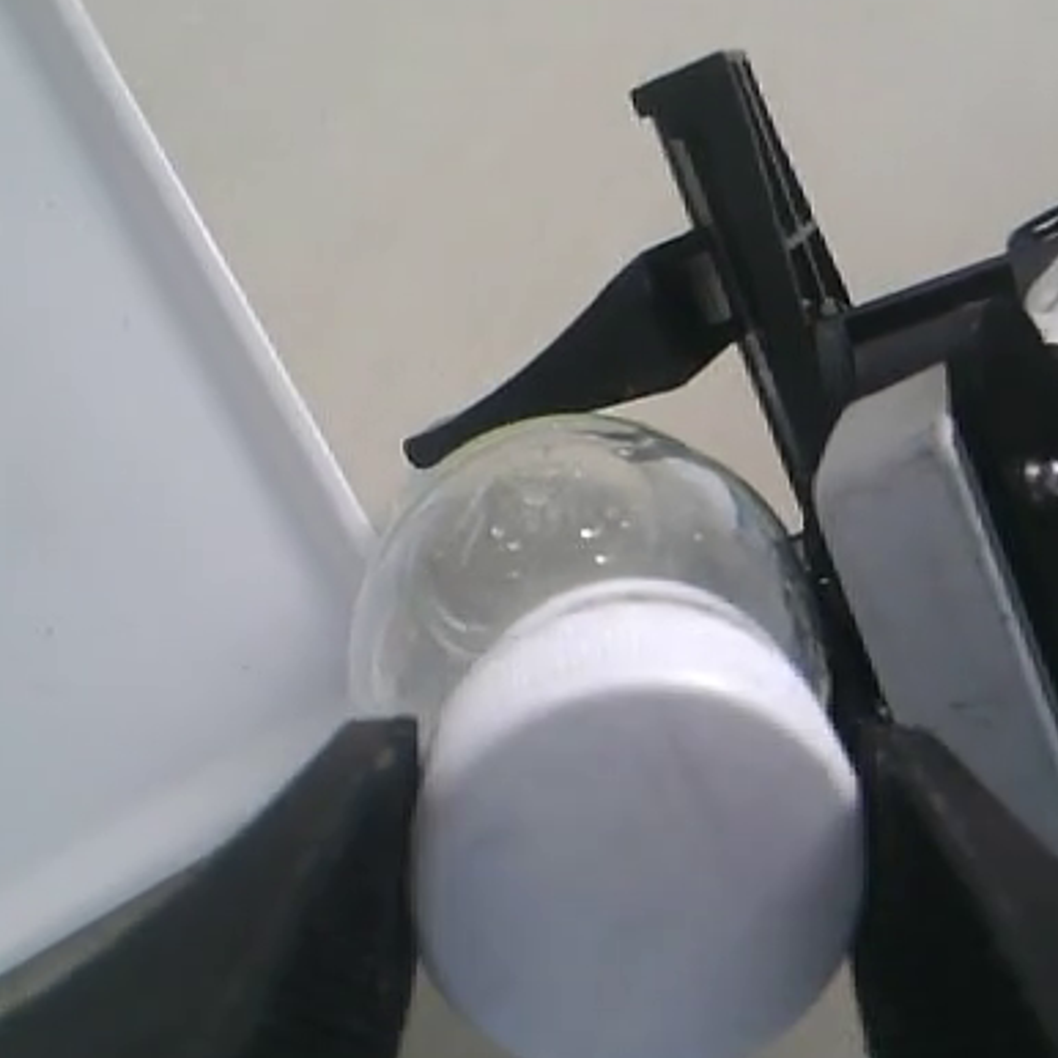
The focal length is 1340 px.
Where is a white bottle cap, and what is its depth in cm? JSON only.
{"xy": [637, 820], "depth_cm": 10.3}
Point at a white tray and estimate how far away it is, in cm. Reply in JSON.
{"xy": [67, 533], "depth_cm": 35.1}
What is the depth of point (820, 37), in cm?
38.5
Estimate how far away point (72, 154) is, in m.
0.364
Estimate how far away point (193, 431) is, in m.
0.356
